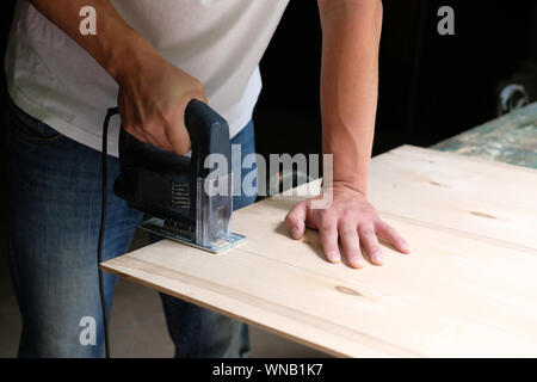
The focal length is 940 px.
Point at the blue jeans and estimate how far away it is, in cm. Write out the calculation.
Pixel: (72, 247)
Edges: (7, 130), (177, 355)
Apparent size = √((177 − 7)² + (355 − 130)²) = 282 px
Physical size ≈ 45.9 cm
Depth = focal length × physical size / apparent size = 940 × 45.9 / 282 = 153.0 cm
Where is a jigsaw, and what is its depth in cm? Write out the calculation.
Pixel: (183, 183)
Edges: (186, 108), (202, 248)
Apparent size = √((202 − 186)² + (248 − 108)²) = 141 px
Physical size ≈ 19.7 cm
Depth = focal length × physical size / apparent size = 940 × 19.7 / 141 = 131.3 cm
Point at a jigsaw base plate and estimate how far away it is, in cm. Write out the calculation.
Pixel: (178, 238)
Edges: (140, 226), (244, 241)
Apparent size = √((244 − 140)² + (241 − 226)²) = 105 px
Physical size ≈ 15.0 cm
Depth = focal length × physical size / apparent size = 940 × 15.0 / 105 = 134.3 cm
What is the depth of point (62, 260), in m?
1.530
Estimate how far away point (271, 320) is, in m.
1.151
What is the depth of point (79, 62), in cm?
147.0
